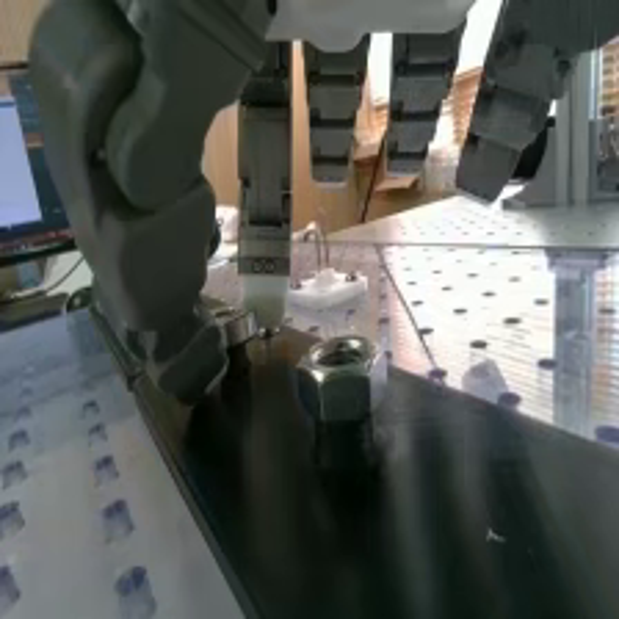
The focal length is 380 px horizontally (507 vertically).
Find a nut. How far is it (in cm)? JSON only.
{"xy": [341, 379], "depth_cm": 8.0}
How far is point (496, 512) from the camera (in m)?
0.068
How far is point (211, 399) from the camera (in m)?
0.127
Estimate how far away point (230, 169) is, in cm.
261.6
